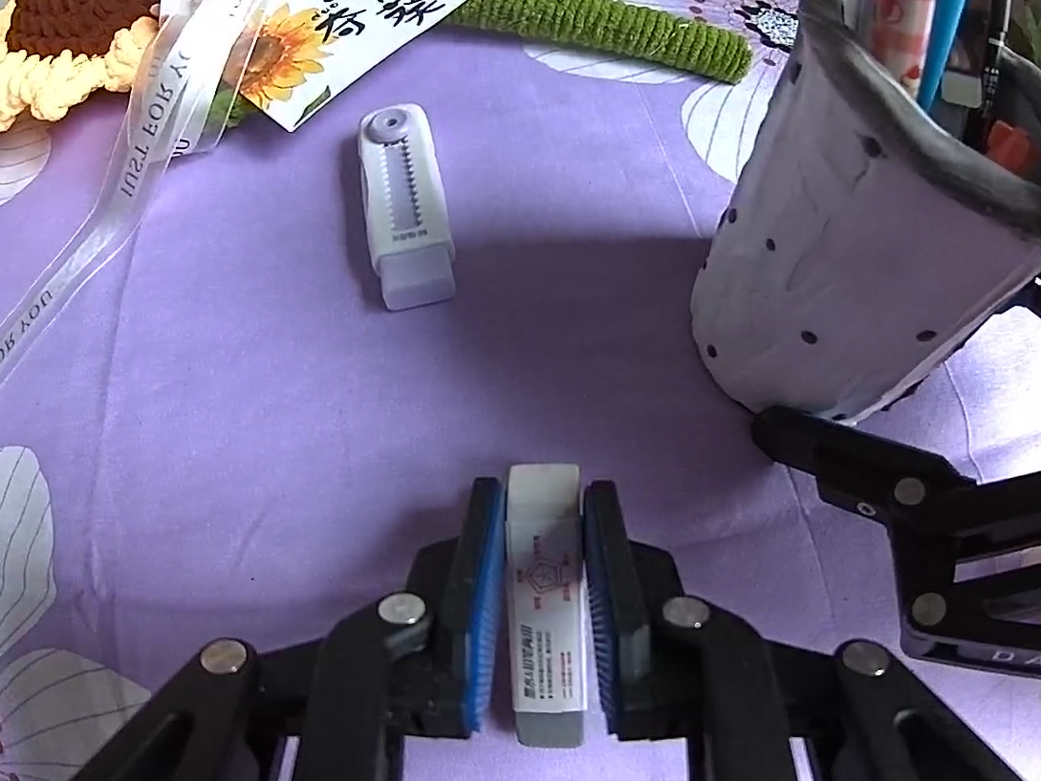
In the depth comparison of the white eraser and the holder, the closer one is the holder.
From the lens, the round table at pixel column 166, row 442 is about 14 cm away.
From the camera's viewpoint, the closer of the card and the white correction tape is the white correction tape.
